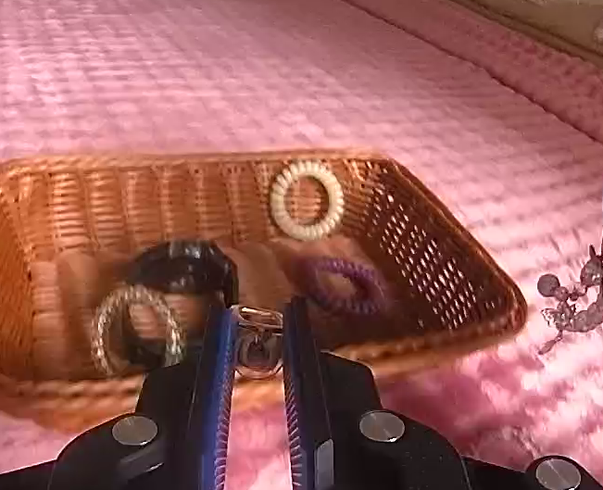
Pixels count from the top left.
[request] What is the distance between the camera and the spot at pixel column 119, row 319? I need it in inches. Number only.
[reply] 10.6
[request] How do the spot at pixel column 82, row 119 and the spot at pixel column 1, row 433 compare, which is closer to the camera?
[reply] spot at pixel column 1, row 433
[request] Is the spot at pixel column 216, row 164 farther from the camera than the spot at pixel column 406, row 383, or is it the other way around?
[reply] spot at pixel column 216, row 164
